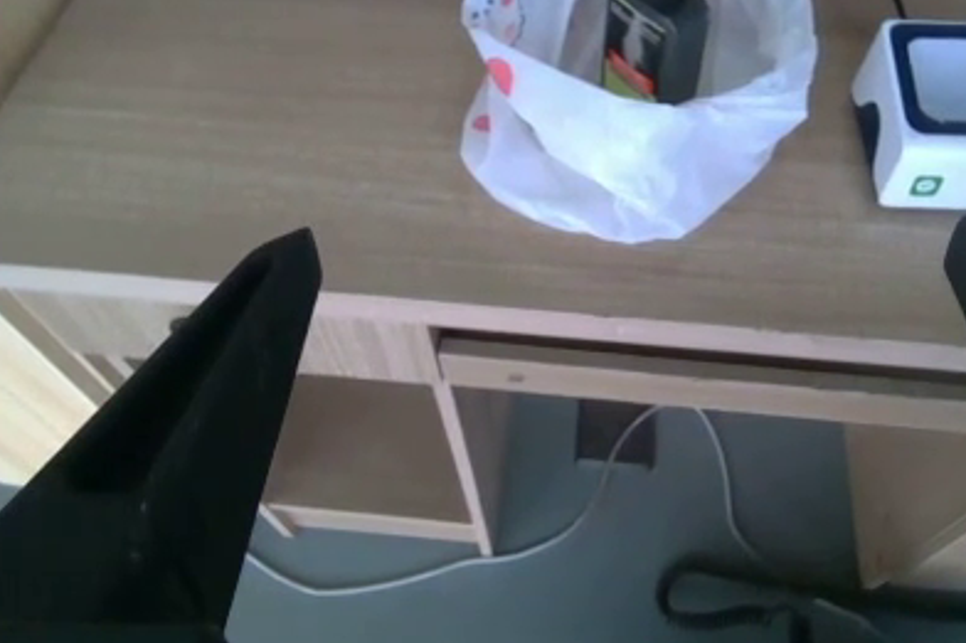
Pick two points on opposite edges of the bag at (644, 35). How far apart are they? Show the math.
Actual span ≈ 20.7 cm
Edge pixels: (468, 32), (813, 38)
Span in pixels = sqrt((813 - 468)^2 + (38 - 32)^2) = 345 px
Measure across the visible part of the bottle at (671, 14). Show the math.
Actual span ≈ 5.9 cm
Edge pixels: (610, 8), (708, 19)
Span in pixels = sqrt((708 - 610)^2 + (19 - 8)^2) = 99 px
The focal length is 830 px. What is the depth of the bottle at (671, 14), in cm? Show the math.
Depth = focal length * actual span / span in pixels = 830 * 5.9 / 99 = 49.5 cm
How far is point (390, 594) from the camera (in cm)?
103.4
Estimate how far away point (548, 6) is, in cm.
53.2
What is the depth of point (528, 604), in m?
1.024
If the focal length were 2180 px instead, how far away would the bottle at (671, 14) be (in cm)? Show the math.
Depth = focal length * actual span / span in pixels = 2180 * 5.9 / 99 = 129.9 cm
